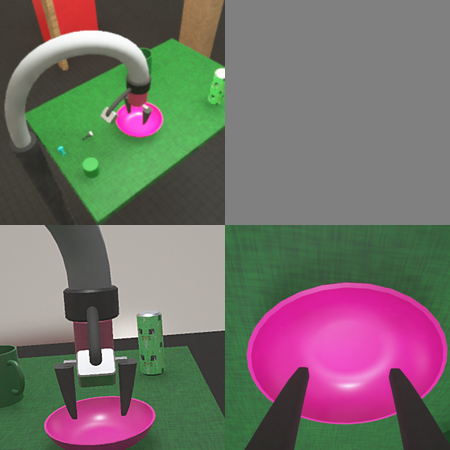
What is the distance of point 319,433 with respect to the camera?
299 millimetres

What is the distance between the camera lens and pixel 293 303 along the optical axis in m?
0.130

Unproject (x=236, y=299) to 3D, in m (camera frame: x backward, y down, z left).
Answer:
(-0.159, -0.032, 0.083)

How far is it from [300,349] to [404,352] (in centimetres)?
10.2

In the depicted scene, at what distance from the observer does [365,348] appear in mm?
184

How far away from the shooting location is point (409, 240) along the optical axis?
0.128m

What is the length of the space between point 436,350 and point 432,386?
38 mm

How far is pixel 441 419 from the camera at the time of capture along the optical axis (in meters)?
0.273

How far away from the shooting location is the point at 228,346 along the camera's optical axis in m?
0.190

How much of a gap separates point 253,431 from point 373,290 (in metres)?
0.292

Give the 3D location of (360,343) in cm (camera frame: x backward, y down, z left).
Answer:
(-18.0, 0.6, -2.2)

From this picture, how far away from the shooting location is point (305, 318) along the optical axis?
159 mm

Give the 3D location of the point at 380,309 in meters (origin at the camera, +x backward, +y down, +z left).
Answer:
(-0.151, -0.023, -0.036)

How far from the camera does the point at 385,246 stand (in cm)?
13.1

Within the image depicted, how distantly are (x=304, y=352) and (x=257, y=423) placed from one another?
16.6 centimetres

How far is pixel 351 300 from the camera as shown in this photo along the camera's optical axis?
0.146 metres
